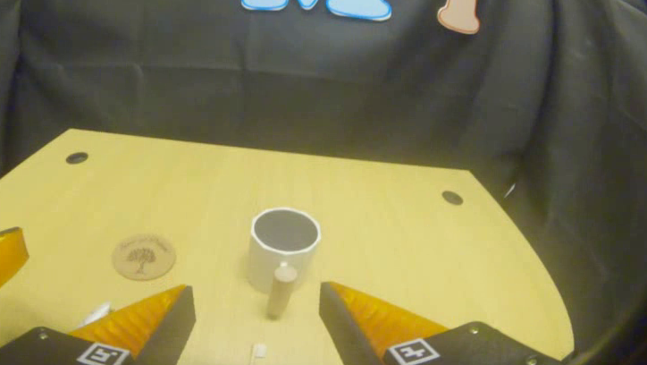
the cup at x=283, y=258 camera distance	272 millimeters
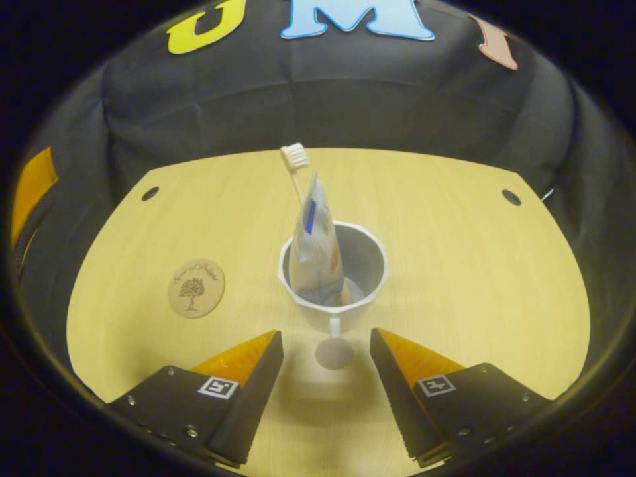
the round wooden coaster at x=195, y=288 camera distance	226 millimeters
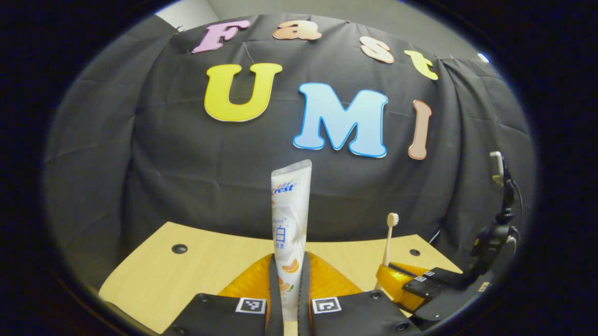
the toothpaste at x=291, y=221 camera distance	104 millimeters
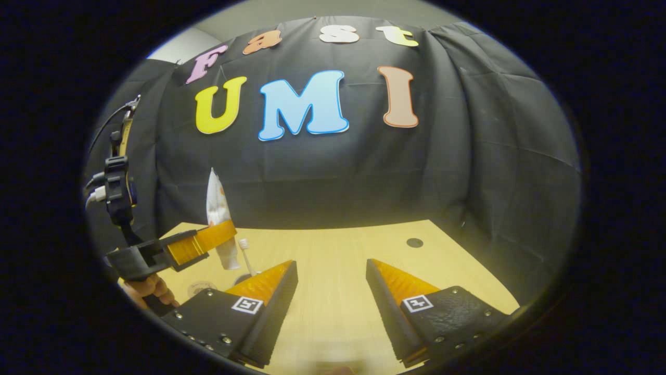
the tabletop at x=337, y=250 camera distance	416 millimeters
